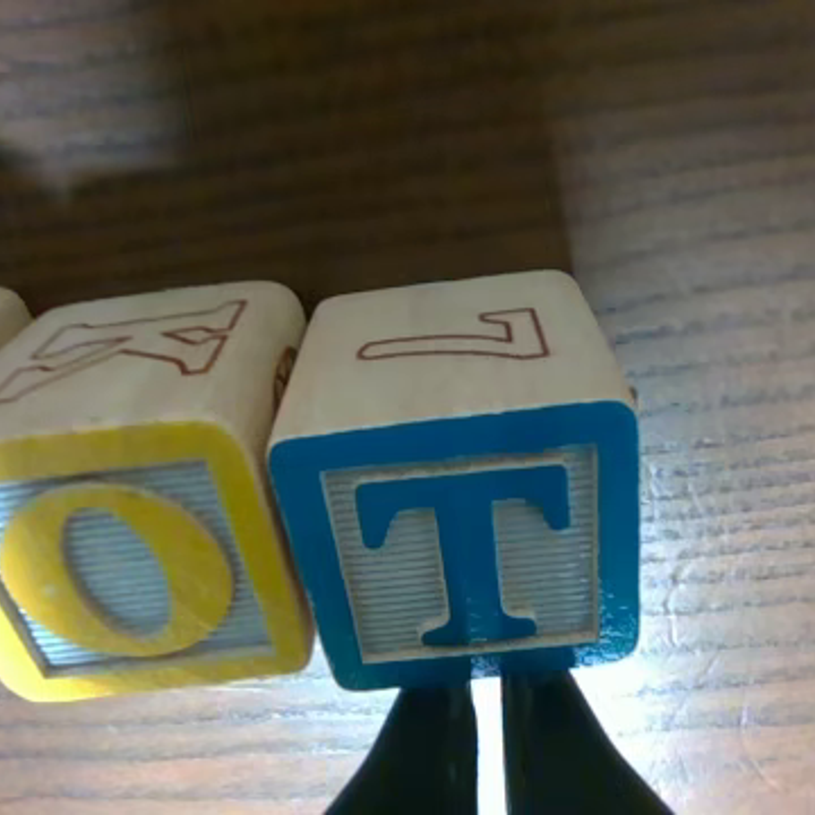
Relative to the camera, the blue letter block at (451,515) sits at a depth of 6 cm.
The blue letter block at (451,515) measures 3 cm across.
